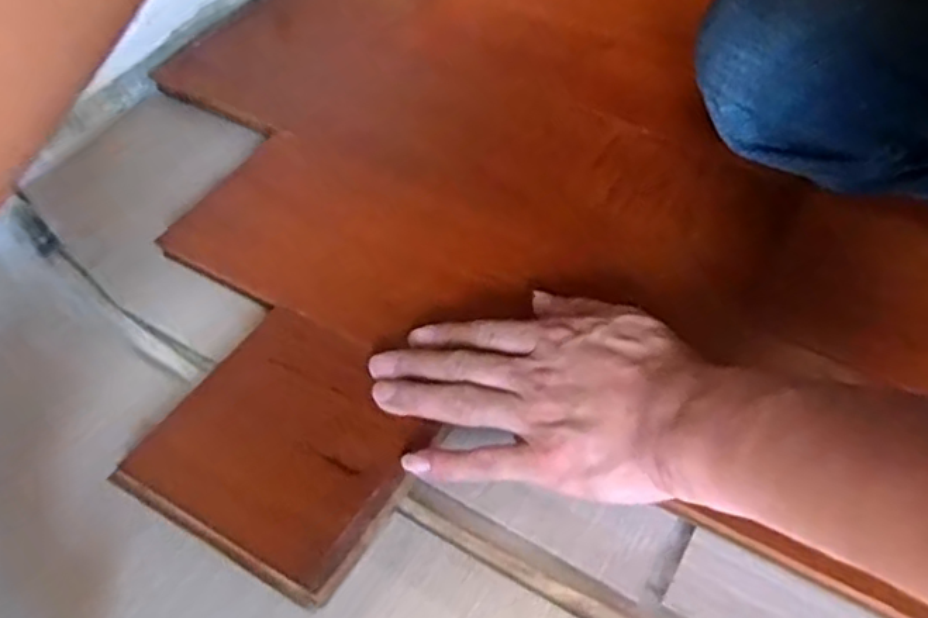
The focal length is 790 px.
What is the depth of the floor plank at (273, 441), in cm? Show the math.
Edge pixels: (192, 390), (386, 515)
Actual size ≈ 12.2 cm
Apparent size = √((386 − 192)² + (515 − 390)²) = 231 px
Depth = focal length × actual size ÷ apparent size = 790 × 12.2 ÷ 231 = 41.7 cm
